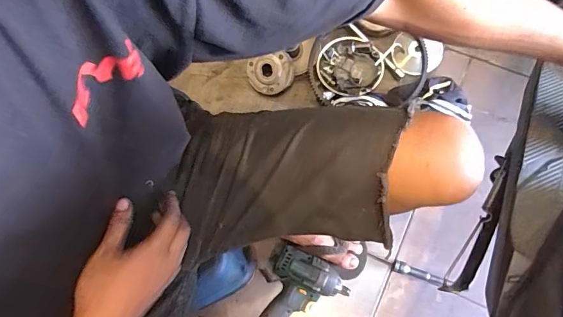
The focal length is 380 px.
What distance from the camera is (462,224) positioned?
2.518ft

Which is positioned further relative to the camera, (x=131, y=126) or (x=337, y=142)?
(x=337, y=142)

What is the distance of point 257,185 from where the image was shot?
18.47 inches

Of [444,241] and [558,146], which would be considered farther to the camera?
[444,241]

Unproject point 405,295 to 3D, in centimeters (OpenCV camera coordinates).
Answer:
(25.0, 27.6, 74.7)

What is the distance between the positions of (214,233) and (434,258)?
1.739 feet

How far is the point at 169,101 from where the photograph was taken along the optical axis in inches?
13.67

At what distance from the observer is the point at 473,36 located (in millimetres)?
363

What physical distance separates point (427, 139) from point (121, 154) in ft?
0.984

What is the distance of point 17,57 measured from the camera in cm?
20.6

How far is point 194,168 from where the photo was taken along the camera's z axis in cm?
49.8

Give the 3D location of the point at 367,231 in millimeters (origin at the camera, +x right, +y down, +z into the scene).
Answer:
(98, 83, 424)

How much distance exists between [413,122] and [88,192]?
0.323 metres

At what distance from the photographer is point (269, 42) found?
13.14 inches

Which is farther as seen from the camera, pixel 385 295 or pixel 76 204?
pixel 385 295

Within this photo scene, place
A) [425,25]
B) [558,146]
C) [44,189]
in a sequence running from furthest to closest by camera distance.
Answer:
[558,146] > [425,25] > [44,189]

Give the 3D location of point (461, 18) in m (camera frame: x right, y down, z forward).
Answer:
(0.168, -0.130, 0.346)

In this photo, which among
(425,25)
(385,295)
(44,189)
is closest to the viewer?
(44,189)

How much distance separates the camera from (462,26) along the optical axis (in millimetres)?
354

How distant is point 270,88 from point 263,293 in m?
0.452

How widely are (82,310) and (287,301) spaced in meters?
0.425

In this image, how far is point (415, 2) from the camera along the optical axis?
13.56 inches

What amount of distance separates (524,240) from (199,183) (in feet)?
1.273
